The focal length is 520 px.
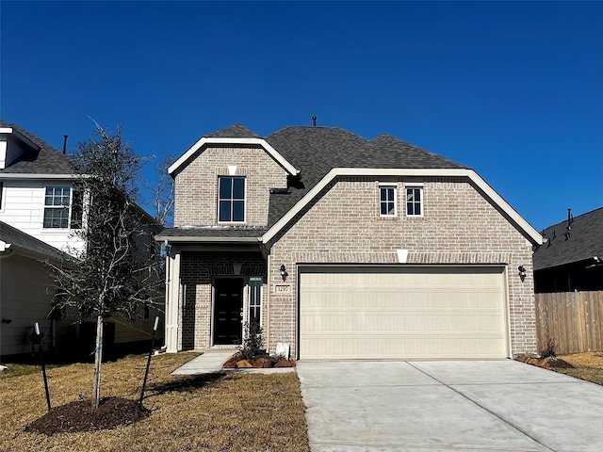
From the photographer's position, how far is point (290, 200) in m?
15.4

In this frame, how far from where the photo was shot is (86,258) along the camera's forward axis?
23.6 feet

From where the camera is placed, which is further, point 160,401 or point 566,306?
point 566,306

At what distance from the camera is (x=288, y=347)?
12.3 meters

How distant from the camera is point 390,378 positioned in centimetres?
1017

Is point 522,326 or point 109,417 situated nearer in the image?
point 109,417

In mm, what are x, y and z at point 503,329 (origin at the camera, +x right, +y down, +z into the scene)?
(5003, 2554, 12758)

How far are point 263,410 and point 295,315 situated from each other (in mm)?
5173

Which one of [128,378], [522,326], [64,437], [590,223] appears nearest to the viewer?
[64,437]

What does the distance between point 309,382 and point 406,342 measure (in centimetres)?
394

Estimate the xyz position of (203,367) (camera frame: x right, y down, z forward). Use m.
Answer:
(-2.22, 3.19, 11.60)

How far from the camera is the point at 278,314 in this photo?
1252 centimetres

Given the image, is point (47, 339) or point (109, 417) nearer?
point (109, 417)

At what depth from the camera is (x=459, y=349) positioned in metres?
12.7

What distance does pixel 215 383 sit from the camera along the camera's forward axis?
9.53 meters

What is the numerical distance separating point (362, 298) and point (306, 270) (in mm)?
1548

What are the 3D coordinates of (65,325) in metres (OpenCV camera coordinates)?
(-7.13, 3.00, 15.57)

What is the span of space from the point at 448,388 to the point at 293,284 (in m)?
4.71

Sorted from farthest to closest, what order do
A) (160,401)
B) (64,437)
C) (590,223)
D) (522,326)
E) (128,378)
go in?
(590,223) > (522,326) > (128,378) > (160,401) > (64,437)

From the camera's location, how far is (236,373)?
1077 centimetres

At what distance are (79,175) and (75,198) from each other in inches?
13.2

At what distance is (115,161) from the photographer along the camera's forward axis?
24.5 feet

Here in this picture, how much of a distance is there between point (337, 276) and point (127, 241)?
6.60m
